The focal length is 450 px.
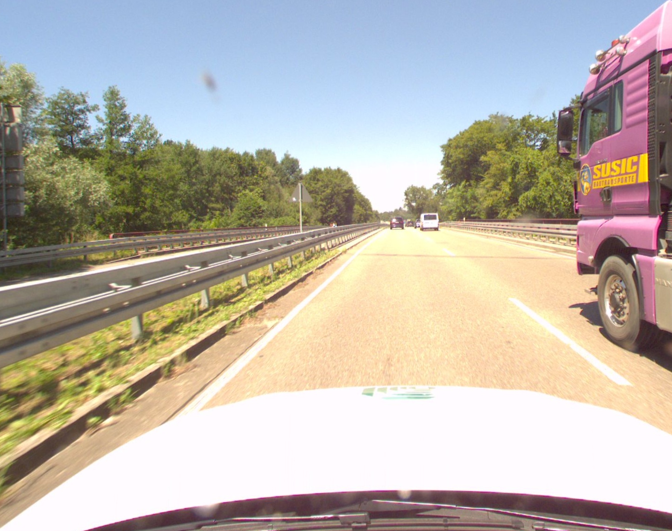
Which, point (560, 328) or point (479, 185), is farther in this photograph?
point (479, 185)

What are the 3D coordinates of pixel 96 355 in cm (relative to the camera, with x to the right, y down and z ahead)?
(-243, 89, 519)

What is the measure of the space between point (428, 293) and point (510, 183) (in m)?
43.1

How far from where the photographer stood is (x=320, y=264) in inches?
523

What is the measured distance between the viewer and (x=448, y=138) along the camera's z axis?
211 feet

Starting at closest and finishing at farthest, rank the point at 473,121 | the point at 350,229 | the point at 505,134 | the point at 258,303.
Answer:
1. the point at 258,303
2. the point at 350,229
3. the point at 505,134
4. the point at 473,121

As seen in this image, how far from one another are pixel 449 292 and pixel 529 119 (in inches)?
2030

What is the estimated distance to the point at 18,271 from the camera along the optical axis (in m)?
17.3

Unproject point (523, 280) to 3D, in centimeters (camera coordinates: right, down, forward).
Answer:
(397, 33, 925)

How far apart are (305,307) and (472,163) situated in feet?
190

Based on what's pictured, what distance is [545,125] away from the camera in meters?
51.3

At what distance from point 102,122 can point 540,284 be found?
55.5 metres

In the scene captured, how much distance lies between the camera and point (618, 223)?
15.6 ft

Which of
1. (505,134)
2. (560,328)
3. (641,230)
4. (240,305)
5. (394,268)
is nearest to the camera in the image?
(641,230)

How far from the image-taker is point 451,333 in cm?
550

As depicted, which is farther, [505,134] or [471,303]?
[505,134]

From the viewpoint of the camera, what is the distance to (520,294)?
25.6 ft

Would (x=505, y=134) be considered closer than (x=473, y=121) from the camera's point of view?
Yes

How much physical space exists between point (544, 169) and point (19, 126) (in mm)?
41101

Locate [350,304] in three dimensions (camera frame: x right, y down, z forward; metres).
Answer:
(0.28, 0.63, 7.63)

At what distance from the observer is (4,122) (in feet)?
60.9

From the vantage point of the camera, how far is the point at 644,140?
414 centimetres

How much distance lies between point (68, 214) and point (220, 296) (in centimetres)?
2282
